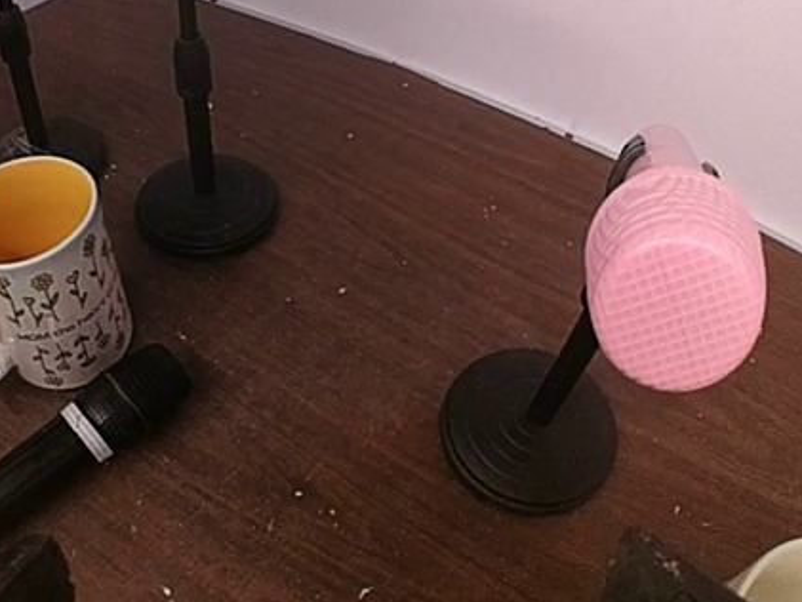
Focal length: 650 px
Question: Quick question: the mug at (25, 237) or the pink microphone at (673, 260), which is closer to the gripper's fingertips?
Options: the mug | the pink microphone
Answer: the pink microphone

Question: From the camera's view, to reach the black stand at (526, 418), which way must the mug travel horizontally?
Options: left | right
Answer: right

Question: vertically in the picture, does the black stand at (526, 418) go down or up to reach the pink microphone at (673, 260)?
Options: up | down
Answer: up

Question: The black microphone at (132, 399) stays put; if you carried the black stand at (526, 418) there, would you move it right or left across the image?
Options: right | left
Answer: left

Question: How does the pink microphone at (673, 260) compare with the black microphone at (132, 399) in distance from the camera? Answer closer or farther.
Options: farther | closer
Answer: closer

